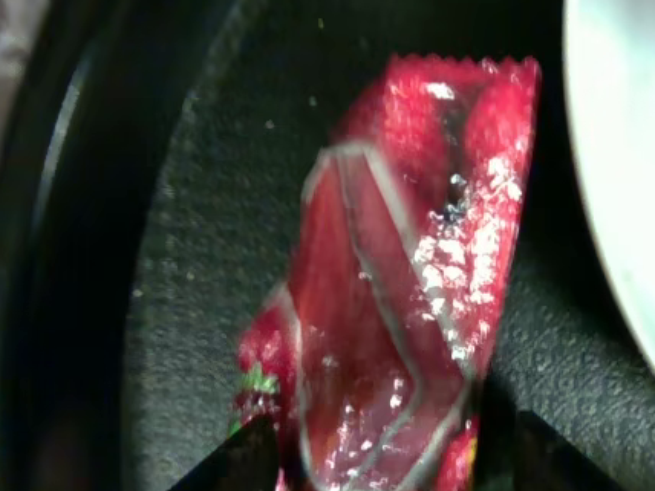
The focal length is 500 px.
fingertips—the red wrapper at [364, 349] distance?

0.028m

